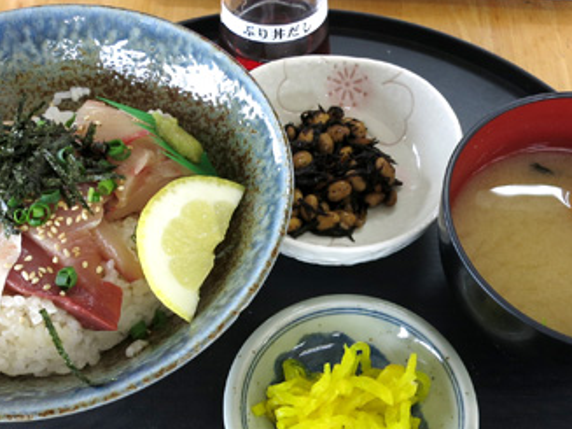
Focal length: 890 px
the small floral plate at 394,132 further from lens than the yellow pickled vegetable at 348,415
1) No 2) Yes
2)

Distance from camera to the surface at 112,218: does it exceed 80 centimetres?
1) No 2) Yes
1)

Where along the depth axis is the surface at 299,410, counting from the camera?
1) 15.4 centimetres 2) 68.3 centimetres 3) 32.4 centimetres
3)

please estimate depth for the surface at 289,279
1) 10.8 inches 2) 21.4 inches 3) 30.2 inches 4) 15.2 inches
4)

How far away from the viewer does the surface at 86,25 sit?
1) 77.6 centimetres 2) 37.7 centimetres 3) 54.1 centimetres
2)

